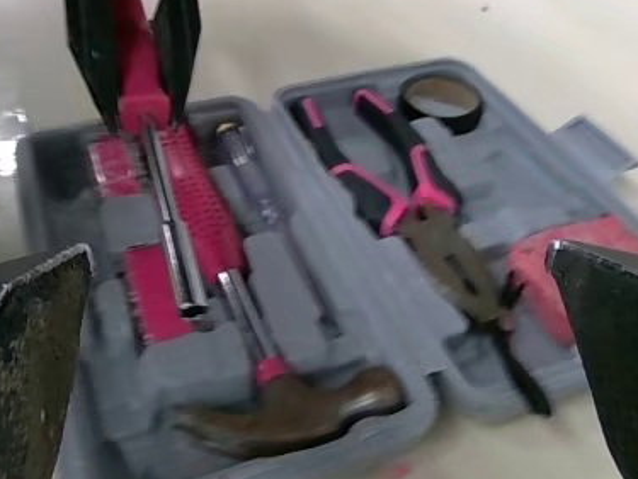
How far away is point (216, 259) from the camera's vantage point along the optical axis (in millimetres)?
262

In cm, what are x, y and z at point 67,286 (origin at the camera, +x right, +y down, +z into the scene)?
(-3.4, 0.6, 8.8)

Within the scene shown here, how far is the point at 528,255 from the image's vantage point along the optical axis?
0.896 feet

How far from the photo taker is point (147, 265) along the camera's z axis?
0.255m

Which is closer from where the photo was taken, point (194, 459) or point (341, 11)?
point (194, 459)

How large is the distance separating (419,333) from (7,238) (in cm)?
17.6

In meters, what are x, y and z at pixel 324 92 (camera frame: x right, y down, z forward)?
(0.002, -0.077, 0.344)

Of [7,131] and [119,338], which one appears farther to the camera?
[7,131]

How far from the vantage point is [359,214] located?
290 millimetres

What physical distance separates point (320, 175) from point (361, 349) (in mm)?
87

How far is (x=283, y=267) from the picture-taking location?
0.265m

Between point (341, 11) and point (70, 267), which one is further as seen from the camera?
point (341, 11)

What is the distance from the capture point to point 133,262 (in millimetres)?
256

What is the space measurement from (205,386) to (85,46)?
130 mm

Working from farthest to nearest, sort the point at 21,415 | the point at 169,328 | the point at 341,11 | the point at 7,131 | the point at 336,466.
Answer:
the point at 341,11 → the point at 7,131 → the point at 169,328 → the point at 336,466 → the point at 21,415

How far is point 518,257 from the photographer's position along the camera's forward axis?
0.273 metres

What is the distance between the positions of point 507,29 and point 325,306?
274mm

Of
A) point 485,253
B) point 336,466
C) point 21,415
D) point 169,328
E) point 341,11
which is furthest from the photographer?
point 341,11

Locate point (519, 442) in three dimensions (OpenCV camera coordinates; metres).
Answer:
(0.068, 0.069, 0.235)

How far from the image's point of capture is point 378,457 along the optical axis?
21.6 centimetres

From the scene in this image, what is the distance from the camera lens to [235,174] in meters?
0.307

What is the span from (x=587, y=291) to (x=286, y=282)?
17.3cm

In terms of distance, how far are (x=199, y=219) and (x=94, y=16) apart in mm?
90
